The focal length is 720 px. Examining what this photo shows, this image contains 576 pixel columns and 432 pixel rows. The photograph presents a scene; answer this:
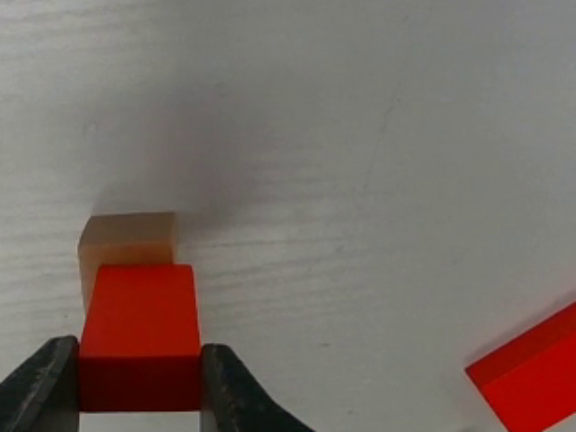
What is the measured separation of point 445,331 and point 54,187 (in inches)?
4.86

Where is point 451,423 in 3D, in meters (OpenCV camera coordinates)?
(0.051, 0.066, 0.236)

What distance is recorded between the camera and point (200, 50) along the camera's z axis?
0.190 metres

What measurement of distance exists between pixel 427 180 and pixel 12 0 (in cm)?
12.0

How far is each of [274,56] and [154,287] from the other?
0.226 feet

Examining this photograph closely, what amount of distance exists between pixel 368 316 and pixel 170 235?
0.069 metres

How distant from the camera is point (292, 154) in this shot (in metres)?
0.201

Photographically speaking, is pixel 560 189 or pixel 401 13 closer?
pixel 401 13

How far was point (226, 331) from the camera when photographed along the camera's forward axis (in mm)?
216

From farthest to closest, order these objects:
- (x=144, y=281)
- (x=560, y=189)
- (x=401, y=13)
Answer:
(x=560, y=189) > (x=401, y=13) > (x=144, y=281)

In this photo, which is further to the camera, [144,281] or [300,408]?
[300,408]

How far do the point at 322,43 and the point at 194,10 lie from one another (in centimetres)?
3.4

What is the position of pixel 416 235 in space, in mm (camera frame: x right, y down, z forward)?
(36, 6, 214)

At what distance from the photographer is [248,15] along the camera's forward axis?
189mm

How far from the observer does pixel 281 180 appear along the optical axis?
0.667 feet

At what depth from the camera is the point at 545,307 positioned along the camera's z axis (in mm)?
227

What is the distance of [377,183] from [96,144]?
0.256 feet

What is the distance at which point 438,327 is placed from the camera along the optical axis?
0.225m

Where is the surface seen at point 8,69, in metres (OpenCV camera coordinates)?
(-0.073, -0.039, 0.184)

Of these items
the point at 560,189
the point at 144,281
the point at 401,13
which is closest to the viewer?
the point at 144,281

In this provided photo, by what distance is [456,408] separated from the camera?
0.235 meters

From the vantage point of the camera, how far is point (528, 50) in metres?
0.202

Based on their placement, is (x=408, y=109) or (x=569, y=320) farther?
(x=569, y=320)
